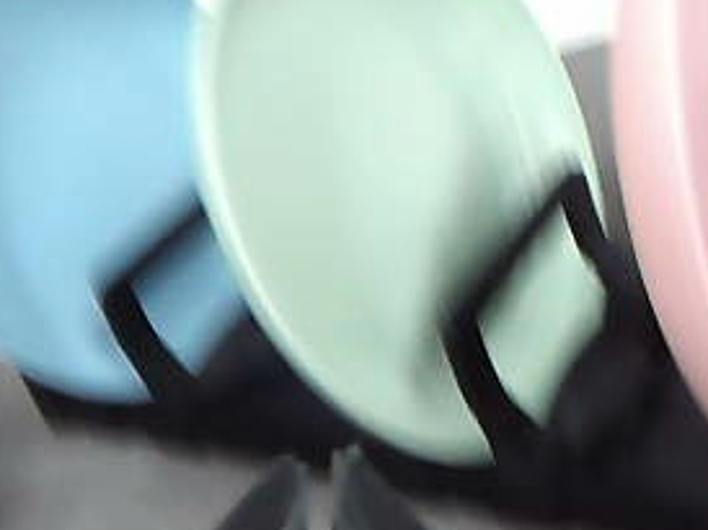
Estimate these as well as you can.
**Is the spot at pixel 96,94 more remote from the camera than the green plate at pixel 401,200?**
Yep

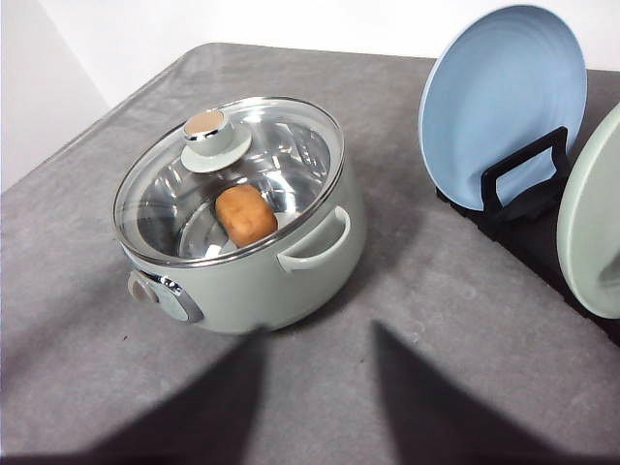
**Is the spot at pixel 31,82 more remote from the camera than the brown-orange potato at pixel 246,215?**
Yep

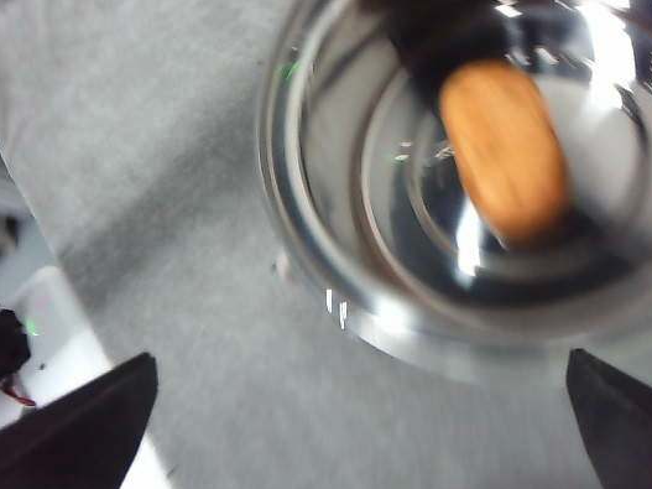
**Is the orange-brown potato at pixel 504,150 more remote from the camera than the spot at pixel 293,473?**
Nope

